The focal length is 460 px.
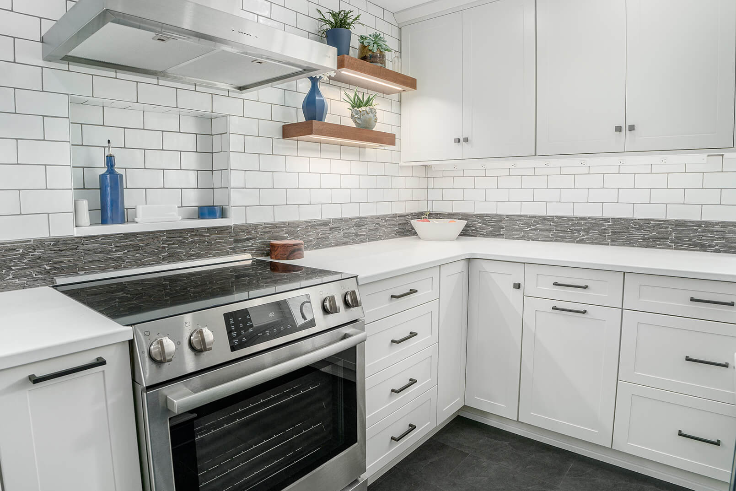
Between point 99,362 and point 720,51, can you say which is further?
point 720,51

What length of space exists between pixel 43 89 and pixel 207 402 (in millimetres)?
1288

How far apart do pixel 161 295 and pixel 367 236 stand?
5.57 feet

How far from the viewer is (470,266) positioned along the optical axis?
2.63 meters

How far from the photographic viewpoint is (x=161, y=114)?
6.75 ft

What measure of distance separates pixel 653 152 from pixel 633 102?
11.2 inches

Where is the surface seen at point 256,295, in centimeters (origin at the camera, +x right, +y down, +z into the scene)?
(-36, 16, 150)

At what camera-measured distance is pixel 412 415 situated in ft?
7.45

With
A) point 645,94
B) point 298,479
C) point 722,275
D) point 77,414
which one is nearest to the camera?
point 77,414

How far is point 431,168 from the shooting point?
359 cm

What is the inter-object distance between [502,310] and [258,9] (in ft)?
6.54

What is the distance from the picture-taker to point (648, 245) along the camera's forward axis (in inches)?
106

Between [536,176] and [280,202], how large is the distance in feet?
5.60

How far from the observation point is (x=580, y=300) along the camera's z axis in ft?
7.50

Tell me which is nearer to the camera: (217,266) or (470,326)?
(217,266)

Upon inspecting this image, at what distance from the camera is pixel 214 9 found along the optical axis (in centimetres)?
146

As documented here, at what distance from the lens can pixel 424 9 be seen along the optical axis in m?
3.06

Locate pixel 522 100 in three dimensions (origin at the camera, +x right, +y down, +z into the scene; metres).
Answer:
(0.94, -0.88, 2.77)

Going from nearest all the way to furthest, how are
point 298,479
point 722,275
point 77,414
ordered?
point 77,414
point 298,479
point 722,275

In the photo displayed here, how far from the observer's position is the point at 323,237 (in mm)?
2722

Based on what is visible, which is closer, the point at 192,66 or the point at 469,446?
the point at 192,66

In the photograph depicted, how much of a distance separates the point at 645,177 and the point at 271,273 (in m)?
2.21

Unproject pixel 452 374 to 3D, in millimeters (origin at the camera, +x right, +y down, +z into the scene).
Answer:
(466, 712, 2576)
